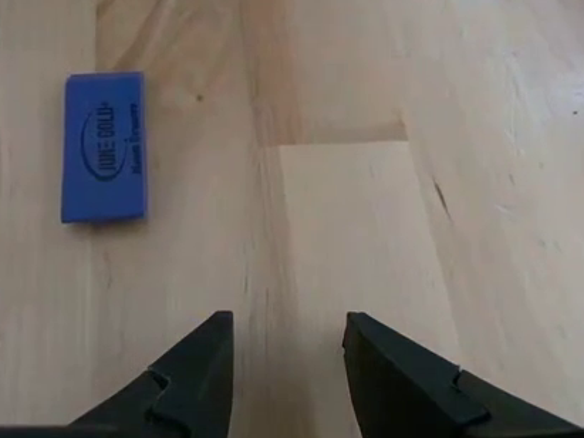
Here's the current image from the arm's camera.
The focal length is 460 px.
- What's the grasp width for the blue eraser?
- 2 cm
